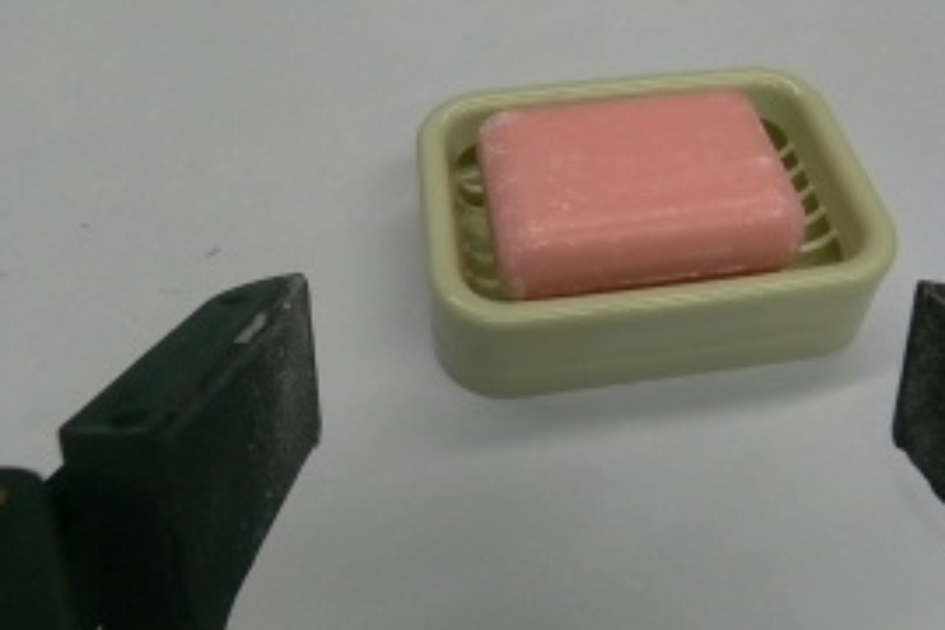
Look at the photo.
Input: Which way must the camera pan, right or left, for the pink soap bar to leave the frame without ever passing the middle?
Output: left
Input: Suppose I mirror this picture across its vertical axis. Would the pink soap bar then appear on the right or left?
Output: left
